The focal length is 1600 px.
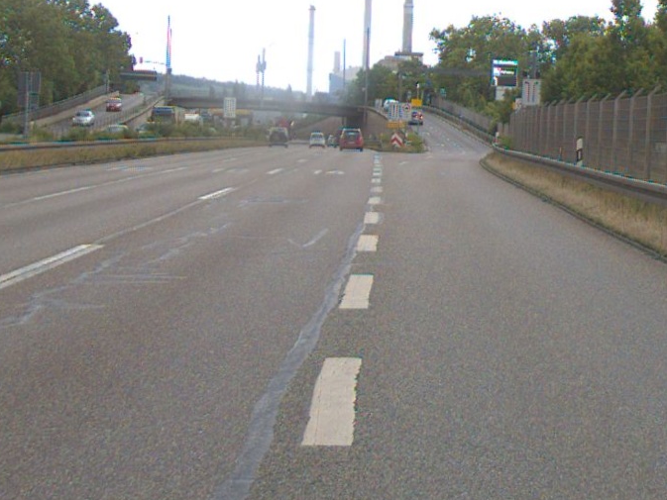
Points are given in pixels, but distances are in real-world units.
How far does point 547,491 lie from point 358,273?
10330 mm

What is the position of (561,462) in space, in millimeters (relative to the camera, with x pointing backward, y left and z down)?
(-7511, -1070, 952)

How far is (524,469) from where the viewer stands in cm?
737

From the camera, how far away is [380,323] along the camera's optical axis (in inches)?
505

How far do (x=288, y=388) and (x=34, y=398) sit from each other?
57.6 inches

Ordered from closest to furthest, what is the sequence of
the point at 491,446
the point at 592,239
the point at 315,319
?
the point at 491,446, the point at 315,319, the point at 592,239

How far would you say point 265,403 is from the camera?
30.3 ft

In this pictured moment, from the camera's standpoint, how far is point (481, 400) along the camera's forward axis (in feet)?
30.1

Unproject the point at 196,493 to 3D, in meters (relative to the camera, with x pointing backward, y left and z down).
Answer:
(-6.99, 0.57, 0.98)

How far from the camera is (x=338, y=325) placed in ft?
42.1

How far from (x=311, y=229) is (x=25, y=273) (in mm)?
8039

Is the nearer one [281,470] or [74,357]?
[281,470]

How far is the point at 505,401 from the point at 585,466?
5.86 feet

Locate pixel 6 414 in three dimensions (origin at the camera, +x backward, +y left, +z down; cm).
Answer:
(-880, 172, 82)

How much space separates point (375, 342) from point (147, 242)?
33.5 ft

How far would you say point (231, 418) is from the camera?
8.68 m

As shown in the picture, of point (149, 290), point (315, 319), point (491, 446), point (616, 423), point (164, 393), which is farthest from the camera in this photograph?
point (149, 290)

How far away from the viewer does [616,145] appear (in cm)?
3482

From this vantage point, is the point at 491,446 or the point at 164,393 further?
the point at 164,393

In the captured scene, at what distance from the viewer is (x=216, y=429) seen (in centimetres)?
832

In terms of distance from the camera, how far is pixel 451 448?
7.85 metres

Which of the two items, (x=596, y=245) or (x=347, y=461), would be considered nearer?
(x=347, y=461)

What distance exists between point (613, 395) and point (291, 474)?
8.82ft
